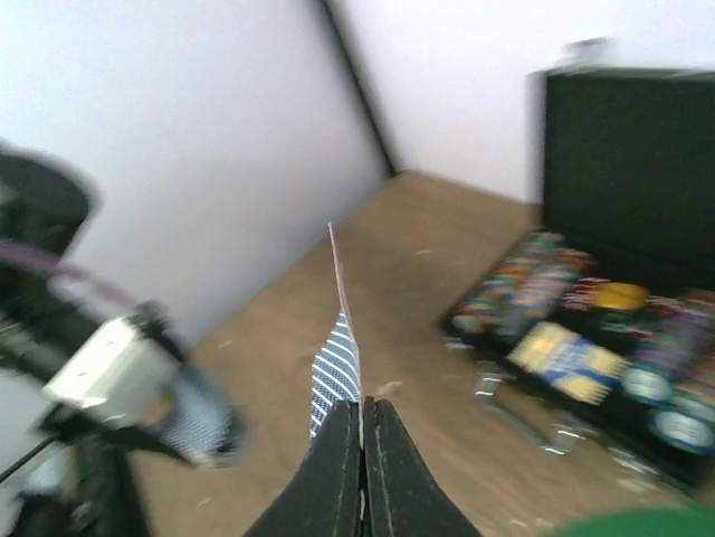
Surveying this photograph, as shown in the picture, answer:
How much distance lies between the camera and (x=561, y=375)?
45.6 centimetres

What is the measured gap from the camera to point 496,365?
484 mm

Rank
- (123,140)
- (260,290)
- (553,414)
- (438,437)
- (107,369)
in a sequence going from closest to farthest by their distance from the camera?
(107,369), (553,414), (438,437), (123,140), (260,290)

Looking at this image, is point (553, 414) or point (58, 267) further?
point (553, 414)

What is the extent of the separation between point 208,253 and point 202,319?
0.448 ft

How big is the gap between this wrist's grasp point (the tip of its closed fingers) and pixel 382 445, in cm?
2.4

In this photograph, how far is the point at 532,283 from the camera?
1.743ft

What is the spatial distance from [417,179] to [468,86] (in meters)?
0.251

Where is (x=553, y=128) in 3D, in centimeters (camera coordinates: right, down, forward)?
(23.5, -16.6, 51.3)

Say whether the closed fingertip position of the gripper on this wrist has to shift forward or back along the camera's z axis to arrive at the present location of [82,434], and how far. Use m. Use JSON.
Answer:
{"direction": "forward", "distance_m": 0.163}

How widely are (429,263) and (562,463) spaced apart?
0.340 m

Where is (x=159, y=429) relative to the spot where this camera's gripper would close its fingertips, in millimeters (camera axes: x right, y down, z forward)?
(-134, 74, 197)

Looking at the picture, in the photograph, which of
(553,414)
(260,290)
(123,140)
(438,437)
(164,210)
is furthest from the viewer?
(260,290)

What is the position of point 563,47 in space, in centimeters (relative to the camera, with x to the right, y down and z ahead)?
(23.2, -24.6, 48.1)

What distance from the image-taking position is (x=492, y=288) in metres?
0.548

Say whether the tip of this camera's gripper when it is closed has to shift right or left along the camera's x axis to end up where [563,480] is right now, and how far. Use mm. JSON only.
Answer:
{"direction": "right", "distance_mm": 196}

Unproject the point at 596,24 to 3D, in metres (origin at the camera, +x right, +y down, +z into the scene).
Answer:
(0.245, -0.249, 0.439)

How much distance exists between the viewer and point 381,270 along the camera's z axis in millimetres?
717

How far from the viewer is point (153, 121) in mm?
671

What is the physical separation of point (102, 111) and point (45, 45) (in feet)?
0.318

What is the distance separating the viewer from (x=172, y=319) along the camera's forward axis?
2.663ft

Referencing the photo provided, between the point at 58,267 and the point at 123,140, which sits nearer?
the point at 58,267

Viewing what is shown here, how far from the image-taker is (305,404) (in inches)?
23.22

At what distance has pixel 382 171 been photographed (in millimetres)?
964

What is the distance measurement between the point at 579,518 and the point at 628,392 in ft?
0.421

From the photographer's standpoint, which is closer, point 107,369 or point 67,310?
point 107,369

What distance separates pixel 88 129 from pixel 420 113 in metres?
0.525
